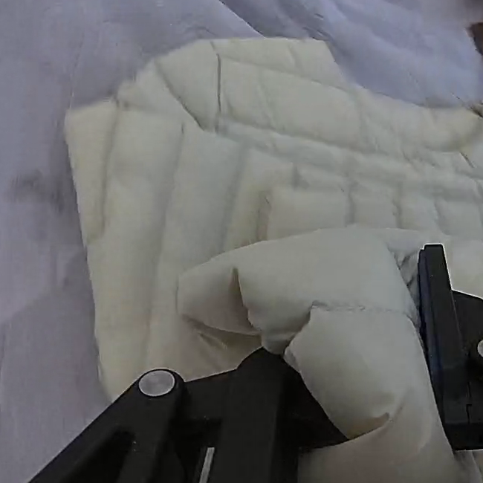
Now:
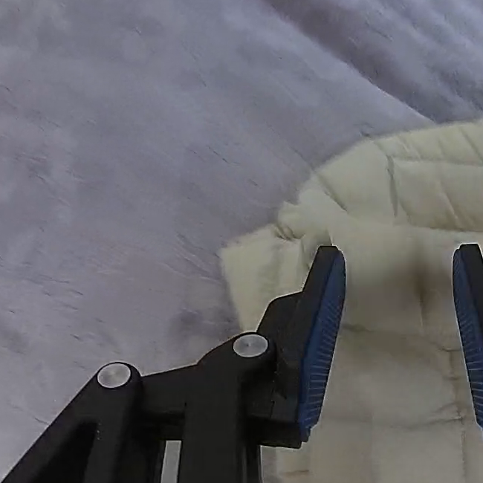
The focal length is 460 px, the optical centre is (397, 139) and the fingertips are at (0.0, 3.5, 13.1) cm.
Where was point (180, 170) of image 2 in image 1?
[40, 45]
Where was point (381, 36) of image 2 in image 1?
out of view
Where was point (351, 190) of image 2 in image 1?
[183, 80]
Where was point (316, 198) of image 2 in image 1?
[151, 82]
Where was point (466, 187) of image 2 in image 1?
[285, 94]
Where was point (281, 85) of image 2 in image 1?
out of view
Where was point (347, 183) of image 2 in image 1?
[180, 73]
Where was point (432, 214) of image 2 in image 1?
[252, 112]
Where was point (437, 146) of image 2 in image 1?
[263, 54]
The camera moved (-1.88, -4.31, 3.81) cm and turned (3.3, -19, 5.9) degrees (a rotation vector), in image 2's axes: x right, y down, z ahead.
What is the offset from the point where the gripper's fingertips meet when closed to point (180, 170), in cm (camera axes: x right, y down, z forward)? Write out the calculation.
In image 1: (40, 45)
Lens distortion: too large to triangulate
Depth by eye: about 24.7 cm
Right of the camera: about -12.7 cm
Down from the camera: about 1.8 cm
Offset = (right, down, depth) - fingertips = (-12.7, 1.8, 24.7) - (0.0, 3.5, 13.1) = (-12.7, -1.7, 11.6) cm
Between the fingers? no
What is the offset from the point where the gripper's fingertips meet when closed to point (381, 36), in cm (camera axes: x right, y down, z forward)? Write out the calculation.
In image 1: out of view, so can't triangulate
Depth by eye: about 34.1 cm
Right of the camera: about -1.2 cm
Down from the camera: about -7.8 cm
Offset = (right, down, depth) - fingertips = (-1.2, -7.8, 34.1) - (0.0, 3.5, 13.1) = (-1.2, -11.3, 21.0) cm
Between the fingers? no
